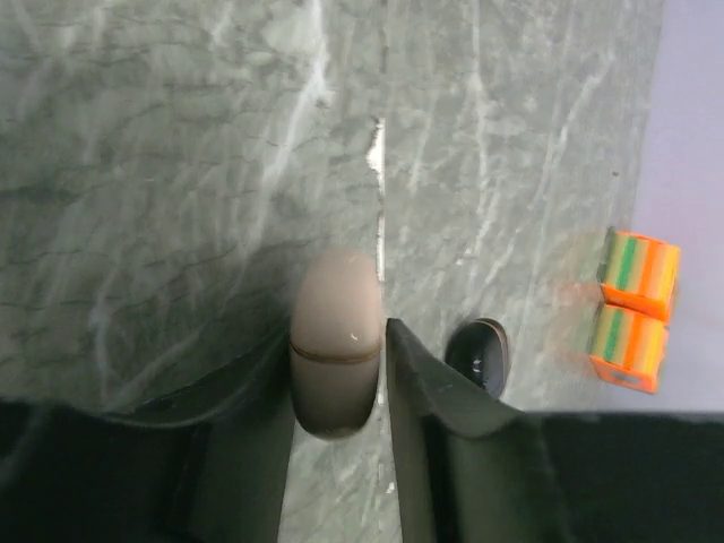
Operator: Camera distance of the spot at pixel 238,321 (centimeters)?
Robot: about 13.4 cm
Operator: How distant is the marbled table at 170,170 from the charging case at 479,354 (centimeters)?
Robot: about 17.7 cm
Operator: Which of these is closer to the viewer: the charging case at 479,354 or the marbled table at 170,170?
Robot: the marbled table
Operator: is the spot at pixel 397,510 closer than 37 cm to the camera
Robot: yes
Operator: Estimate the real-world distance between the spot at pixel 156,131 and the spot at pixel 537,213. [centimeters]
Robot: about 27.9 cm
